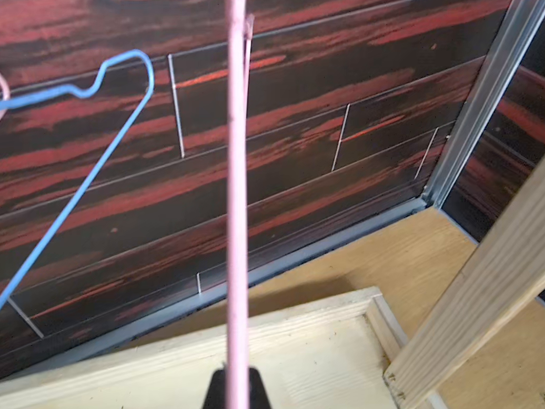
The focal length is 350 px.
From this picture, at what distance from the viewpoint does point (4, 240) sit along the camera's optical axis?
1.029 feet

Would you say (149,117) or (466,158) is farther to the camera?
(466,158)

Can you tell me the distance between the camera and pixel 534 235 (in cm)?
26.1

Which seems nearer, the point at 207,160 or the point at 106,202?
the point at 106,202

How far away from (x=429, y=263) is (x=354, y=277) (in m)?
0.132

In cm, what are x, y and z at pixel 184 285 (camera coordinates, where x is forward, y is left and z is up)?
(53.0, 13.6, -11.4)

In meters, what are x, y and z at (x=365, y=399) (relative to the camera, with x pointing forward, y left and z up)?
(0.481, -0.113, -0.229)

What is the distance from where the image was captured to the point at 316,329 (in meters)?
0.519

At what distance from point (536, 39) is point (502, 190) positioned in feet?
0.728

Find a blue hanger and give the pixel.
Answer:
(43,245)

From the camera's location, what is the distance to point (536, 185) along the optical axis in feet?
0.851

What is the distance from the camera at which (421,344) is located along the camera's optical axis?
0.408 m

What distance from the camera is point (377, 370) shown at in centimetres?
50.5

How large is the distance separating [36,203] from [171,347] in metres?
0.242

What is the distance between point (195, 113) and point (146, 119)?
5.0 cm

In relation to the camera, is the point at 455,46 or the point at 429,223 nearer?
the point at 455,46

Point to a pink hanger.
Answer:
[237,192]

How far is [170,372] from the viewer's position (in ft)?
1.498

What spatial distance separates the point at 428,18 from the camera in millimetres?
428
